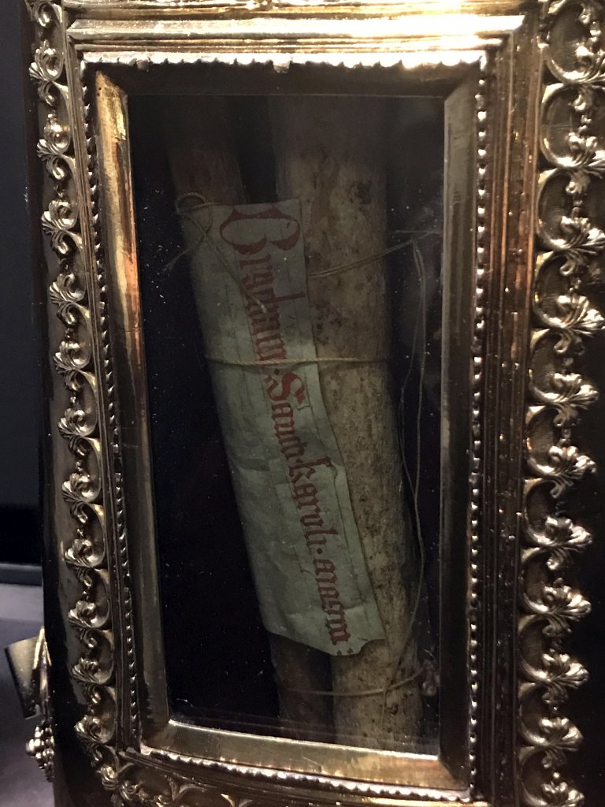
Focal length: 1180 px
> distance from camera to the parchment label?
23.3 centimetres
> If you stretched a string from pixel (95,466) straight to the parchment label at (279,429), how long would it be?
3.9 centimetres
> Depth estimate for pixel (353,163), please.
22.0 centimetres
